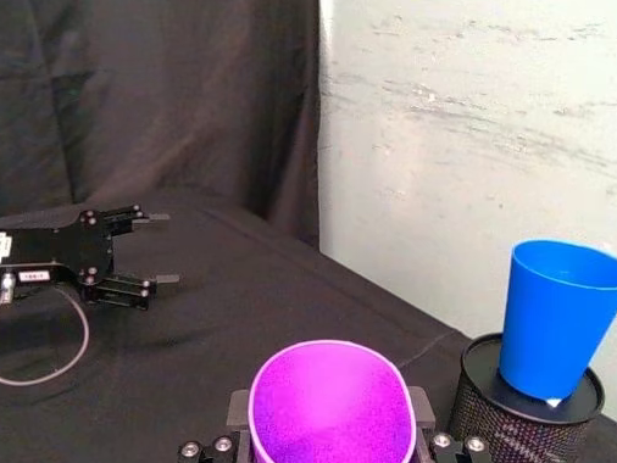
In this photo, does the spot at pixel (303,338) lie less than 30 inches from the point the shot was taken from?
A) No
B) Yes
B) Yes
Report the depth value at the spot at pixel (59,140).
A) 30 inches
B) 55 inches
A) 30 inches
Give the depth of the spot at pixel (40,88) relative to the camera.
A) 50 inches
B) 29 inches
B) 29 inches
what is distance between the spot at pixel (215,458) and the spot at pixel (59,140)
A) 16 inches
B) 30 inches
B) 30 inches
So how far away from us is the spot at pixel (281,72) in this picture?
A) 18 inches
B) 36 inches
B) 36 inches
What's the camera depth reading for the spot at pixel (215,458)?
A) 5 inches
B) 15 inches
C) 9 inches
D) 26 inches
A) 5 inches
